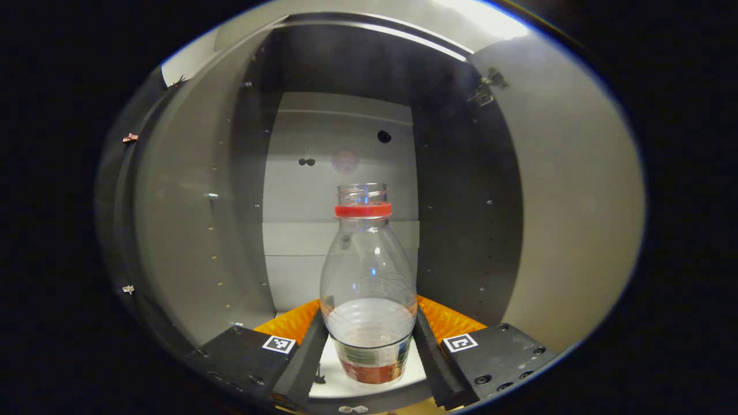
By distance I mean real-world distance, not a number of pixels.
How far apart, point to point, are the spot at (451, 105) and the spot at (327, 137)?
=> 0.287 m
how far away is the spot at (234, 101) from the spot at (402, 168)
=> 0.387 m
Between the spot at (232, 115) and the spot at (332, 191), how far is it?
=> 0.267 m
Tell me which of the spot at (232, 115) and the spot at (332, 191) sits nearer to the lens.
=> The spot at (232, 115)
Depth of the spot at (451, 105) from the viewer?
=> 0.293 m
